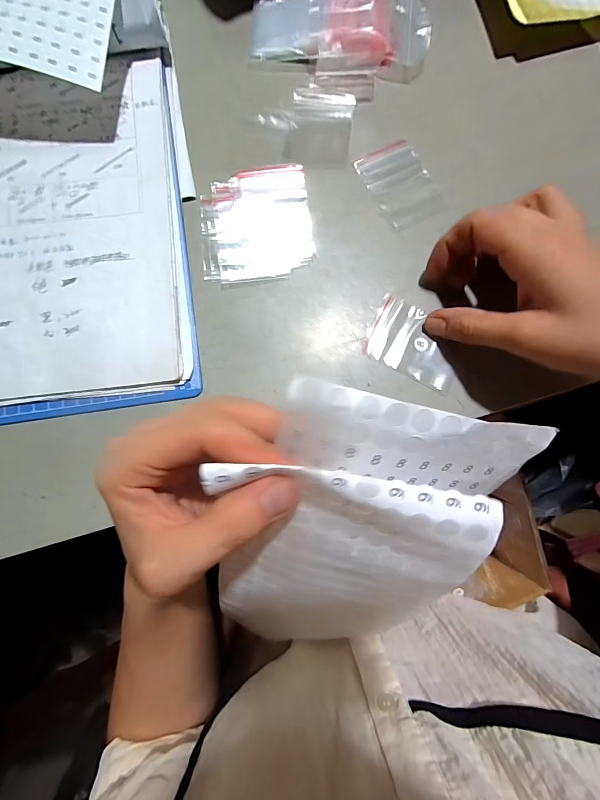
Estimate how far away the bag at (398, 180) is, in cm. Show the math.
Endpoints: (379, 150), (421, 221)
Physical size ≈ 6.5 cm
Size in the image = √((421 - 379)² + (221 - 150)²) = 82 px
Focal length ≈ 330 px
Distance = focal length · physical size / size in the image = 330 · 6.5 / 82 = 26.2 cm
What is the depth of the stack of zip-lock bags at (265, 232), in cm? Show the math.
Endpoints: (258, 169), (258, 281)
Physical size ≈ 8.6 cm
Size in the image = 281 - 169 = 112 px
Distance = focal length · physical size / size in the image = 330 · 8.6 / 112 = 25.3 cm
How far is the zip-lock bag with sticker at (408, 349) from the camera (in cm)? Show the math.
Endpoints: (366, 332), (455, 377)
Physical size ≈ 7.2 cm
Size in the image = √((455 - 366)² + (377 - 332)²) = 100 px
Distance = focal length · physical size / size in the image = 330 · 7.2 / 100 = 23.8 cm
